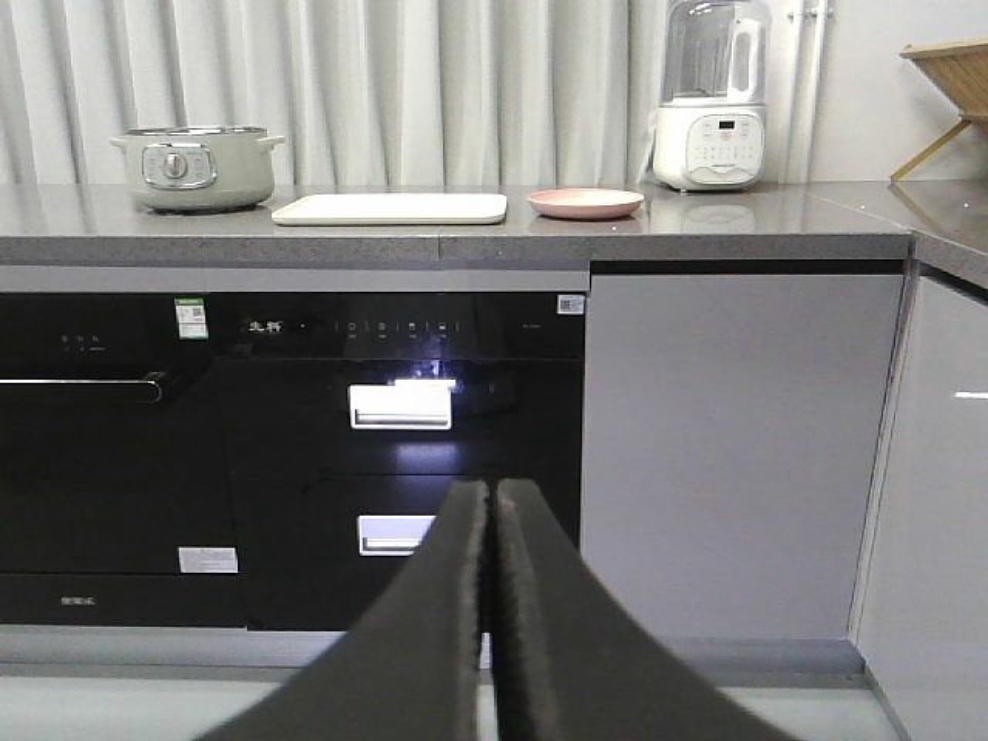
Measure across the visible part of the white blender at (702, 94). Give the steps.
Actual size ≈ 21.3 cm
Edge pixels: (662, 93), (762, 97)
Apparent size = sqrt((762 - 662)^2 + (97 - 93)^2) = 100 px
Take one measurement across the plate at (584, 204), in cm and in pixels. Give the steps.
Actual size ≈ 17.4 cm
Edge pixels: (531, 204), (639, 204)
Apparent size = 639 - 531 = 108 px
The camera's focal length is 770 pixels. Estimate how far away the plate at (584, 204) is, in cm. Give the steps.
Depth = focal length * actual size / apparent size = 770 * 17.4 / 108 = 124.1 cm
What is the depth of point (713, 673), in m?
1.39
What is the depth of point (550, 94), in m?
1.65
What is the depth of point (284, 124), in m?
1.73
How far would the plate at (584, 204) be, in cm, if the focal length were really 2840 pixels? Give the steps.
Depth = focal length * actual size / apparent size = 2840 * 17.4 / 108 = 457.6 cm
